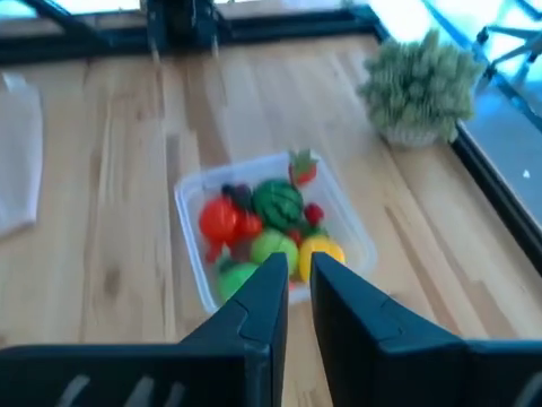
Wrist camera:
1. Would a photo of the potted plant taken from the same distance as one of the strawberry near column 303, row 164 show it smaller?
No.
2. Would it be wrong to call the strawberry near column 303, row 164 the larger one compared with the potted plant?
Yes.
3. If this image were split down the middle into two tiles, which tile would hold the potted plant, left or right?
Right.
4. If you stuck a marker halfway between the potted plant and the produce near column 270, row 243, which side of the marker would the produce be on, left or right?
Left.
